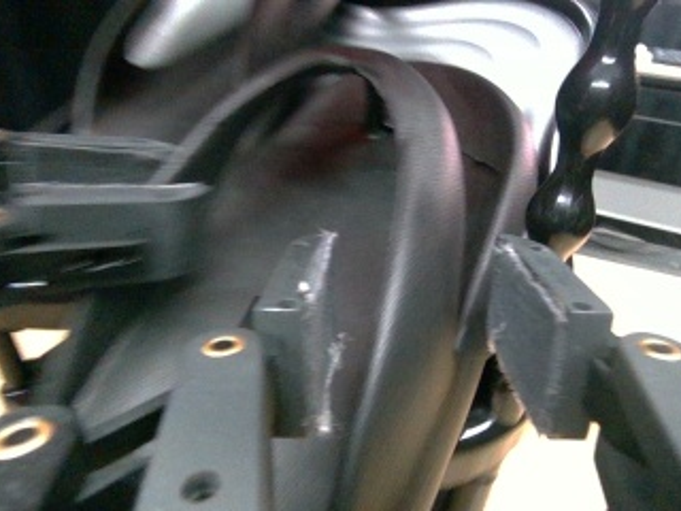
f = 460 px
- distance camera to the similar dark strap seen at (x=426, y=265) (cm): 9.0
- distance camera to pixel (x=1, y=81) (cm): 123.2
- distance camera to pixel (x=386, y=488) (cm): 8.4
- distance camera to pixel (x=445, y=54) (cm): 26.5
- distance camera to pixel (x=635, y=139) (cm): 153.5
